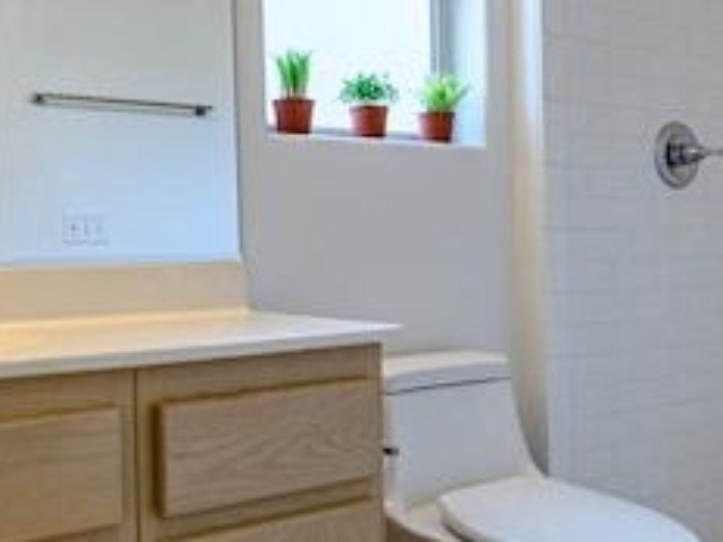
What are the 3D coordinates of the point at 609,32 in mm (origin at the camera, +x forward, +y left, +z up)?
(2353, -610, 581)

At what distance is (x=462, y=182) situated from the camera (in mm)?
2248

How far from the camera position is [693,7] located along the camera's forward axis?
251cm

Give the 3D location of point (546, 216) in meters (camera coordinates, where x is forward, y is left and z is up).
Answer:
(2.26, -0.44, 0.13)

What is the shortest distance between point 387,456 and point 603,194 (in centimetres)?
89

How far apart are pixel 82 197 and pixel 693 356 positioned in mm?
1573

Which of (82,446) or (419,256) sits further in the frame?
(419,256)

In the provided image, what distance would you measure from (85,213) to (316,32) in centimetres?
72

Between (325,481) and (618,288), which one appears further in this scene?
(618,288)

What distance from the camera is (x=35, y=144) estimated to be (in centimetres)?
179

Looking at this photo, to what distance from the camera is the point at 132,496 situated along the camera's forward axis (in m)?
1.27

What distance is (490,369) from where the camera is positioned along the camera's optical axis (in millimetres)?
2023

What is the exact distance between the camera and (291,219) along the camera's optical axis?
2.03 metres

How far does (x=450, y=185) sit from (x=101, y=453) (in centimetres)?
119

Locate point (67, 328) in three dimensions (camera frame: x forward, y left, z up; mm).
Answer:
(1680, 470, -95)

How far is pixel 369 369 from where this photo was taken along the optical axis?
1.46 m

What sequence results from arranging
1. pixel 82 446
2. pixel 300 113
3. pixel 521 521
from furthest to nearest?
pixel 300 113 > pixel 521 521 > pixel 82 446

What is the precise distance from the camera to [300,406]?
4.53ft

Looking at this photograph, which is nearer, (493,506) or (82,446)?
(82,446)

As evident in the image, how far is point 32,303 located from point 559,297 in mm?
1152

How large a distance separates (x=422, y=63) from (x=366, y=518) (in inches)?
50.2

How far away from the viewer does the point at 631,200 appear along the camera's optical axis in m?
2.39

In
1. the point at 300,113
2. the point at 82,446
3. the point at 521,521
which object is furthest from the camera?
the point at 300,113
